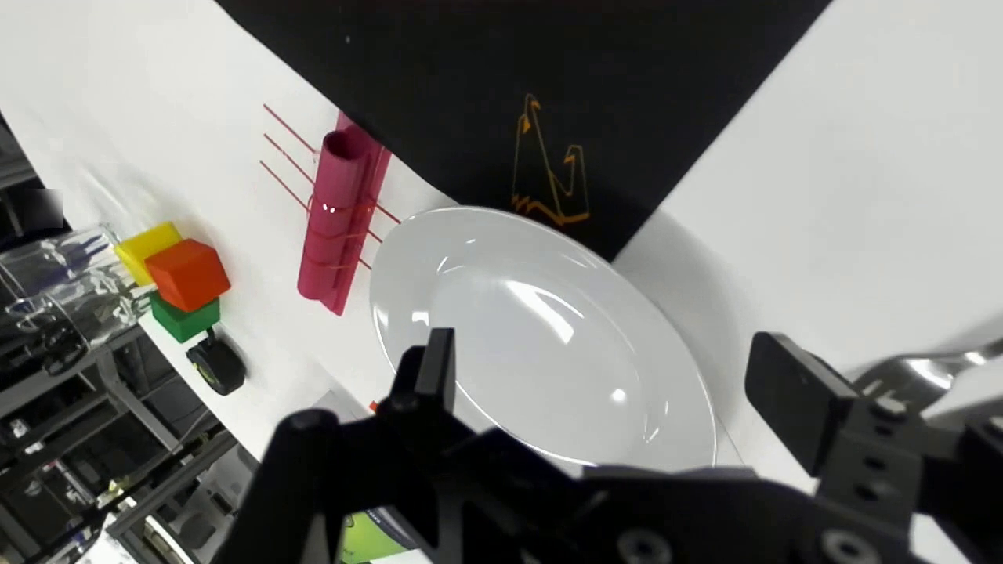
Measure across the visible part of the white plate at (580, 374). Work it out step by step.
Real size ≈ 22.4 cm
Edge pixels: (373, 267), (713, 418)
Size in the image = sqrt((713 - 373)^2 + (418 - 267)^2) = 372 px
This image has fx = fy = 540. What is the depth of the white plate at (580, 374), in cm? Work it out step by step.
Distance from the camera = focal length * real size / size in the image = 540 * 22.4 / 372 = 32.5 cm
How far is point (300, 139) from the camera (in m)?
0.37
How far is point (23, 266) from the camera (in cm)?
63.7
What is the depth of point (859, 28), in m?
0.17
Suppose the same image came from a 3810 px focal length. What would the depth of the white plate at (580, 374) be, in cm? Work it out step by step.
Distance from the camera = focal length * real size / size in the image = 3810 * 22.4 / 372 = 229.4 cm
